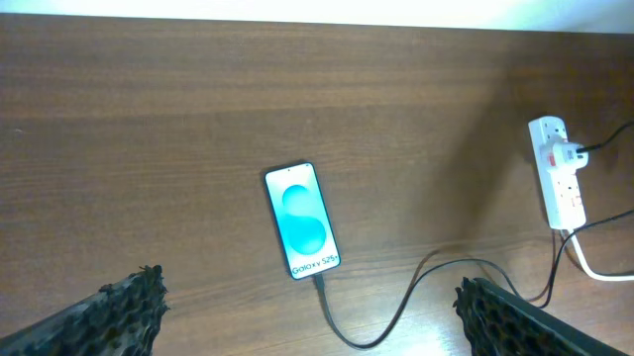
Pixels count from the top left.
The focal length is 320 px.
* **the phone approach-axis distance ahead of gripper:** 30.8 centimetres.
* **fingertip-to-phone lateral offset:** 1.4 centimetres to the left.
